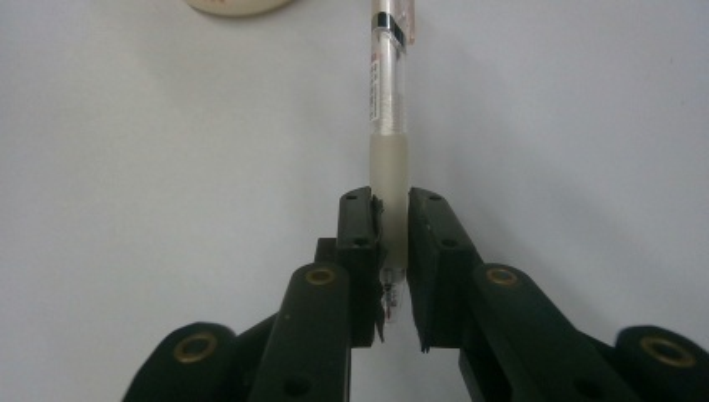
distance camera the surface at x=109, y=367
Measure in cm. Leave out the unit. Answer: 15.3
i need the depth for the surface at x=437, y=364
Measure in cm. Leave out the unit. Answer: 14.6
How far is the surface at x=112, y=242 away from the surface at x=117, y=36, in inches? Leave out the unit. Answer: 4.9
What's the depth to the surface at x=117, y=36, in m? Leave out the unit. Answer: 0.209
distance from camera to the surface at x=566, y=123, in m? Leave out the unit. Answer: 0.177
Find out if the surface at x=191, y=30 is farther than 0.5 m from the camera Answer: no
